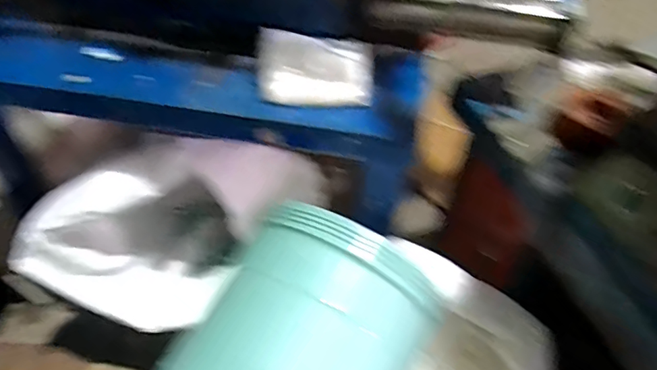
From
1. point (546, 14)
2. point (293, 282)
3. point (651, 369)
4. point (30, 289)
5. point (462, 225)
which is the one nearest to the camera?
point (293, 282)

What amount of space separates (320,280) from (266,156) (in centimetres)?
43.2

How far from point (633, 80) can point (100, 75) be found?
2.385 ft

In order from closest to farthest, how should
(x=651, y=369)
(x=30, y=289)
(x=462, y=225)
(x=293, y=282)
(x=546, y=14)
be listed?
(x=293, y=282), (x=651, y=369), (x=546, y=14), (x=462, y=225), (x=30, y=289)

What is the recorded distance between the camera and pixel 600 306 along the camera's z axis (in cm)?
61.3

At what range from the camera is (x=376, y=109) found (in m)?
0.614

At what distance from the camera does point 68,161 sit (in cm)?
112.0

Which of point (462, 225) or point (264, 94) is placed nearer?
point (264, 94)

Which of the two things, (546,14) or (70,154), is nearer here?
(546,14)

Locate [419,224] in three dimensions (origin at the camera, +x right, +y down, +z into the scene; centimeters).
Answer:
(20.2, 8.8, 112.9)

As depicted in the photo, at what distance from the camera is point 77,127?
1116mm

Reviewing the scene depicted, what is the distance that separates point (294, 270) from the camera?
0.345 meters

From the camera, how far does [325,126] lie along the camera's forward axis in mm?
612

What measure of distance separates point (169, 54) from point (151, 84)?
0.052 m

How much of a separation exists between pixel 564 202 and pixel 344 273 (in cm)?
40.4

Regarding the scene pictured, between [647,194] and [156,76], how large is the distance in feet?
1.903

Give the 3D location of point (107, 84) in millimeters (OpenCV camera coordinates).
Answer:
(-270, -122, 620)

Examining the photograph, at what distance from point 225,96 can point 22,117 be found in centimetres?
40.8

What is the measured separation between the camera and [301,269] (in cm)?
34.7

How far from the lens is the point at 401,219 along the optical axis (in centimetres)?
112.9

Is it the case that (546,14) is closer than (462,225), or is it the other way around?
(546,14)

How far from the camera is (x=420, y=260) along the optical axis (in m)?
0.682

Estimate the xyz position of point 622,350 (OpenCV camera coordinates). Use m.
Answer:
(0.343, 0.192, 0.591)
